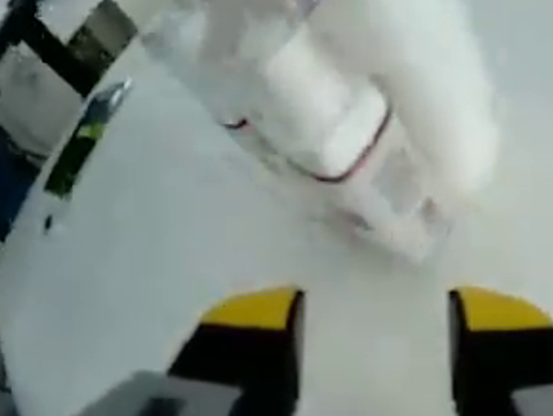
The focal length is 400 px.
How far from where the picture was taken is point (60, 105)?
1.61m

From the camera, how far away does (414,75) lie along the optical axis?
3.94 inches

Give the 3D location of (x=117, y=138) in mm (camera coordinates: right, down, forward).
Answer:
(-168, -62, 389)

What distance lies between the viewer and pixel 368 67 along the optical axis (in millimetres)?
100

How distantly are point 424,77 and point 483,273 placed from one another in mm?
87

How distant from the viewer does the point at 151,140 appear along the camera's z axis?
1.124 ft

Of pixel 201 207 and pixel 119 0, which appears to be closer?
pixel 201 207

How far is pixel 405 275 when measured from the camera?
0.16 meters

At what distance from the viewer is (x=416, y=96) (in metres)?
0.11

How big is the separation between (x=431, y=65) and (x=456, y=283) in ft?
0.30

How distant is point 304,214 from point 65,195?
1.056 ft

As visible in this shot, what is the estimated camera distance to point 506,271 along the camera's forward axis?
5.40 inches

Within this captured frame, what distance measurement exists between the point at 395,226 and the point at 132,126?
1.059 ft

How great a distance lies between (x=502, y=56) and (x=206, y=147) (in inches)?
8.11

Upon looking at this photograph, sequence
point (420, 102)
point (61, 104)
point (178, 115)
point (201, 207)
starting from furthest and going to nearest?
point (61, 104)
point (178, 115)
point (201, 207)
point (420, 102)

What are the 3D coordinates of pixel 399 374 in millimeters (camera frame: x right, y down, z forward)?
(44, 69, 146)

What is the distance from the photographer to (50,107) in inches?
62.28

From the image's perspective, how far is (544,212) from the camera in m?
0.14

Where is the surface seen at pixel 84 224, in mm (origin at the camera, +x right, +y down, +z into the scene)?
(-183, 25, 351)

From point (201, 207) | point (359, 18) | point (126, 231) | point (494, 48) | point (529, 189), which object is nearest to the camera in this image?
point (359, 18)

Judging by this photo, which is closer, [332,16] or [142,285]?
[332,16]

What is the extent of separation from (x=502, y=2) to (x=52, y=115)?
1859 millimetres

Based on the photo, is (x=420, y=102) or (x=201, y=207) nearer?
(x=420, y=102)
